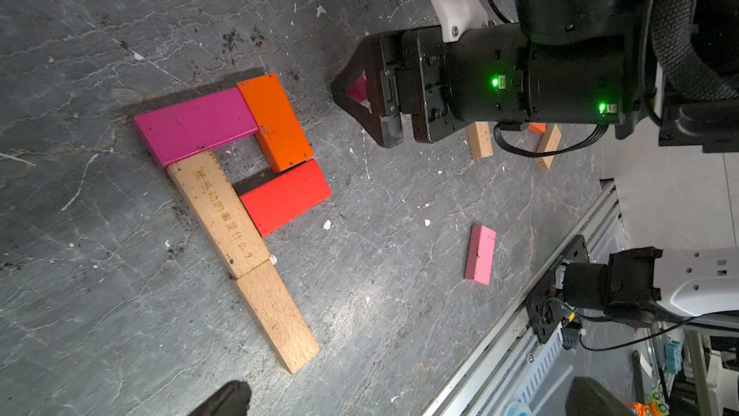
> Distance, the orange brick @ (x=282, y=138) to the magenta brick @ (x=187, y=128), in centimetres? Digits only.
5.7
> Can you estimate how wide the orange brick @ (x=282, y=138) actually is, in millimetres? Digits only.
27
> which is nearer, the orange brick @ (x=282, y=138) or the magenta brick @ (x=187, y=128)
magenta brick
